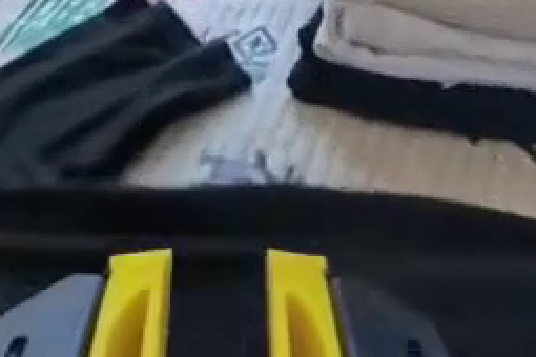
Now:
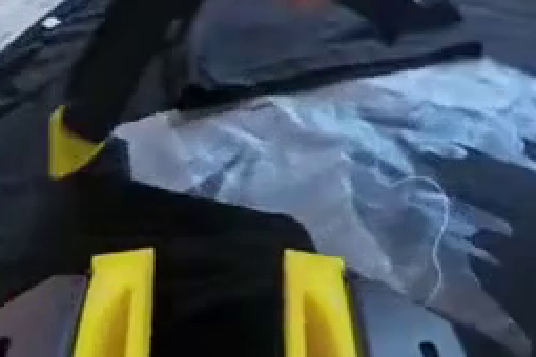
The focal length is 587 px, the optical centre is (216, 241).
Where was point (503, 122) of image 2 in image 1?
out of view
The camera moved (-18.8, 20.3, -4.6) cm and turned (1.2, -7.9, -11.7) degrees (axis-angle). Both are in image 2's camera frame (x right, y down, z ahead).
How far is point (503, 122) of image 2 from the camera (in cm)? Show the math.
Same point in image 1: out of view, so can't triangulate
Depth ≈ 28.9 cm
